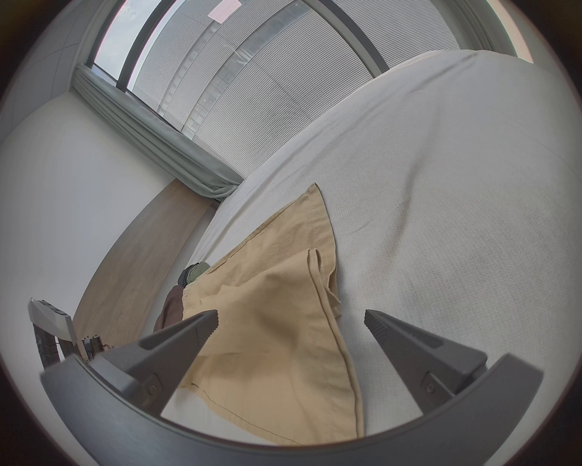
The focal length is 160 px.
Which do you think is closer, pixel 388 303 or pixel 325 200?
pixel 388 303

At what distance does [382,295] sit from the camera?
10.6 cm

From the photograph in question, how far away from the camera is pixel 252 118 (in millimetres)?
958

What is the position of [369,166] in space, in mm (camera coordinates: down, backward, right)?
(-97, -204, 115)

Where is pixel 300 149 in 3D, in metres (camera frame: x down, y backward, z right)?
(-0.314, -0.545, 0.036)

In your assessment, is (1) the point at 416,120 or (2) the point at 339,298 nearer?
(2) the point at 339,298

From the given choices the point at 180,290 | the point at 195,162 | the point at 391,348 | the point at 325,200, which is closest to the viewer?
the point at 391,348

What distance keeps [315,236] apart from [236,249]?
247mm

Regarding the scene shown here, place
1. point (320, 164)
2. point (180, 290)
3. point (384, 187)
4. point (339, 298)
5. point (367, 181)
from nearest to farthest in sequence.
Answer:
point (339, 298)
point (384, 187)
point (367, 181)
point (320, 164)
point (180, 290)

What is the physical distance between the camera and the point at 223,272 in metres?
0.319

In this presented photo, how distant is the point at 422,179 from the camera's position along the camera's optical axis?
12.9 centimetres

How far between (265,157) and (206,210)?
2.171 ft

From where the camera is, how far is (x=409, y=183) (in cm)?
13.9

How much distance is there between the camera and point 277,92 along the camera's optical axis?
83.2 cm

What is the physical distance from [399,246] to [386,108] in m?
0.365

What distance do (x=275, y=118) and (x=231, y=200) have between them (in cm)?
66.2

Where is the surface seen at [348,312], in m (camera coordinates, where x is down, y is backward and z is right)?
(0.067, -0.119, 0.048)

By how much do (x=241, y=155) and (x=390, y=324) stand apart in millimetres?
1355

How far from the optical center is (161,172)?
106.5 centimetres

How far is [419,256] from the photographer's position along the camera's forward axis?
3.94 inches

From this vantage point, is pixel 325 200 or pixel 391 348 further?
pixel 325 200

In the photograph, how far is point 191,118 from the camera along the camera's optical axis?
0.924 meters

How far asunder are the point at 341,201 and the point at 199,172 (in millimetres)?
1276
